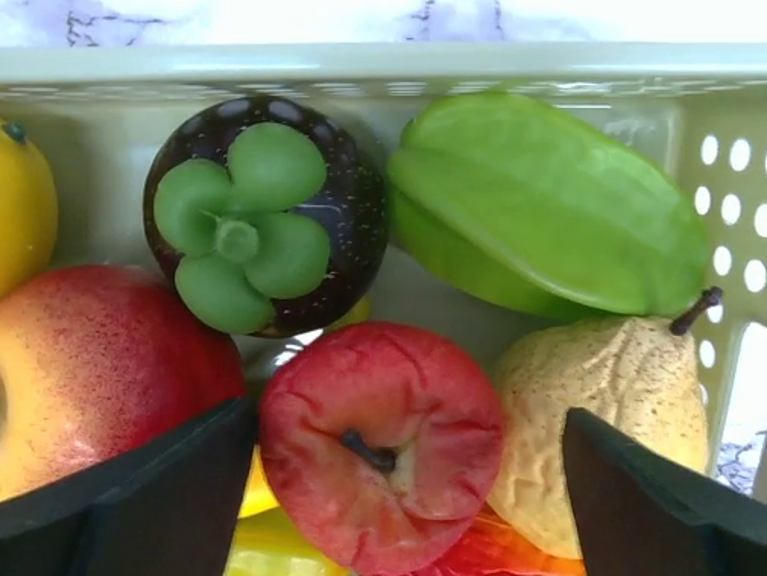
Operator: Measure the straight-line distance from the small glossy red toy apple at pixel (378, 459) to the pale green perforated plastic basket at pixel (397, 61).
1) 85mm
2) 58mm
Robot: 1) 85mm
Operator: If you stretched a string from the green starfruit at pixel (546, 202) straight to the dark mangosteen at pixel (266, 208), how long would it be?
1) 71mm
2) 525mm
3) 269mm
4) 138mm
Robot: 1) 71mm
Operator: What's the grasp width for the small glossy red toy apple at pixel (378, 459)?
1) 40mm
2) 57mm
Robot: 2) 57mm
